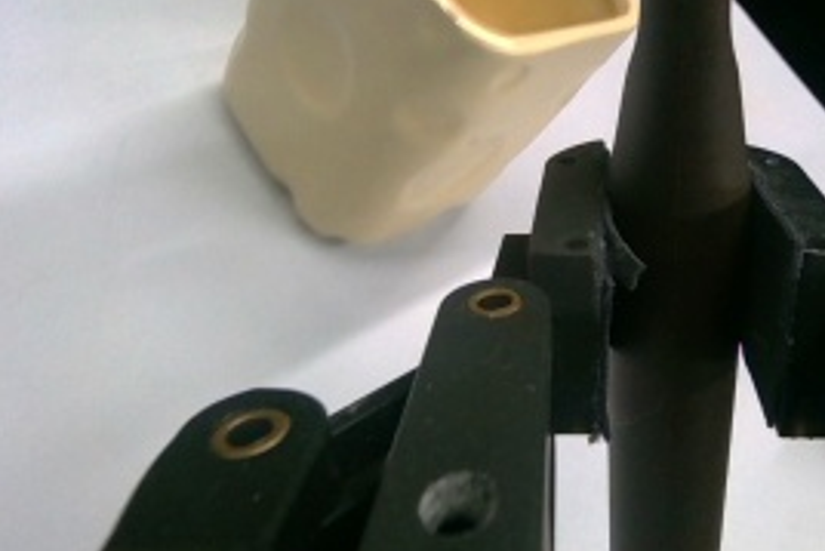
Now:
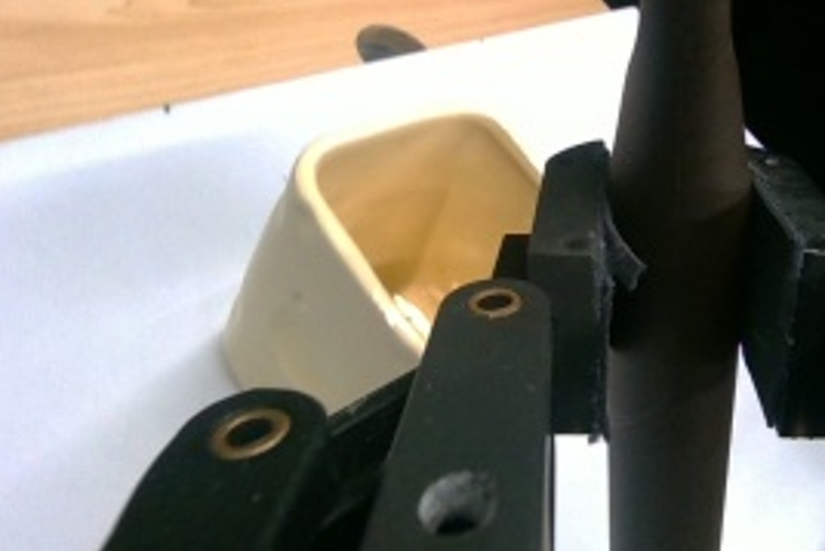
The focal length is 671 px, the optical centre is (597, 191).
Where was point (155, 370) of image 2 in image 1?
[149, 104]
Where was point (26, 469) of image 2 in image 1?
[12, 163]
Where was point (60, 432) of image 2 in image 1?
[48, 137]
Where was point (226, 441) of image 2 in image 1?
on the gripper
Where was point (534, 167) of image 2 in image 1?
out of view
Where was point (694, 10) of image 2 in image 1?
on the gripper
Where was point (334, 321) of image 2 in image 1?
[354, 4]
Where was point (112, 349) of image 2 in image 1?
[105, 75]
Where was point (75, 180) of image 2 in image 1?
out of view
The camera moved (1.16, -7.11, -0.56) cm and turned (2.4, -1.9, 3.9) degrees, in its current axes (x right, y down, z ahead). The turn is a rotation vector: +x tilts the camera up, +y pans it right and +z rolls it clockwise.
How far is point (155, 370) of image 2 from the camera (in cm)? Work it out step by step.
Same point in image 1: (149, 104)
Lens distortion: small
Without the rotation = (149, 104) rotated by (-2.4, 1.9, -3.9) degrees = (178, 163)
Disparity in y = 163 - 370 = -207 px
Pixels from centre = 163 - 191 = -28 px
Depth = (focal length · move down - pixels from centre · move ahead) / disparity = (671 · (-7.11) - (-28) · (-0.56)) / (-207) = (-4770.81 - 15.68) / (-207) = -4786.49 / (-207) = 23.1 cm
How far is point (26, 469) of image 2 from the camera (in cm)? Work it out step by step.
Same point in image 1: (12, 163)
Lens distortion: small
Without the rotation = (12, 163) rotated by (-2.4, 1.9, -3.9) degrees = (50, 230)
Disparity in y = 230 - 469 = -239 px
Pixels from centre = 230 - 191 = 39 px
Depth = (focal length · move down - pixels from centre · move ahead) / disparity = (671 · (-7.11) - 39 · (-0.56)) / (-239) = (-4770.81 - (-21.84)) / (-239) = -4748.97 / (-239) = 19.9 cm
